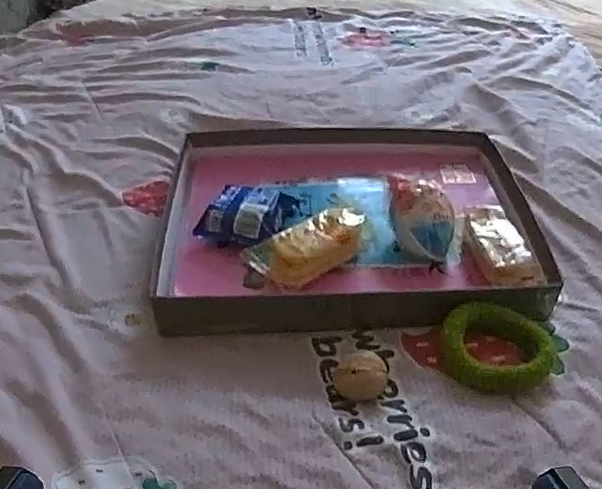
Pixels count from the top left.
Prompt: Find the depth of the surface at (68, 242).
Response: 480 millimetres.

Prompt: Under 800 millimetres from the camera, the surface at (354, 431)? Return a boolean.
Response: True

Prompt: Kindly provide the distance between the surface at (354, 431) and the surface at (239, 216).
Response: 204 millimetres.

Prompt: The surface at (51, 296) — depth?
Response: 427 millimetres.

